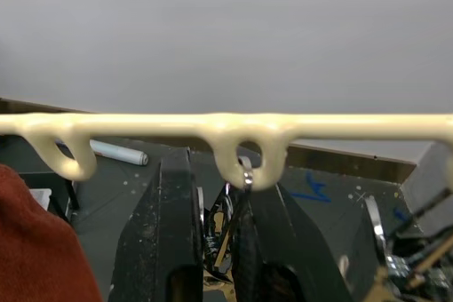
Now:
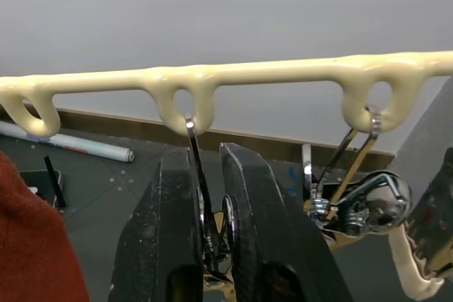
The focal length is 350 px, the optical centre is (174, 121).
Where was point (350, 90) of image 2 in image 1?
moved
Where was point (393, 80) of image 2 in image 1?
moved
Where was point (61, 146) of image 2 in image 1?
hidden
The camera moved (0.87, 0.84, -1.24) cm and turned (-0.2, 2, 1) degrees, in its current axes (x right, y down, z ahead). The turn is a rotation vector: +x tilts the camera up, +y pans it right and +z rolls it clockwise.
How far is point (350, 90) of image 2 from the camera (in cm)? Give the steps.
Same point in image 1: it moved, so can't triangulate
Depth ~ 10.8 cm
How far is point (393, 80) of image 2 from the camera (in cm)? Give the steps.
Same point in image 1: it moved, so can't triangulate
Depth ~ 10.6 cm
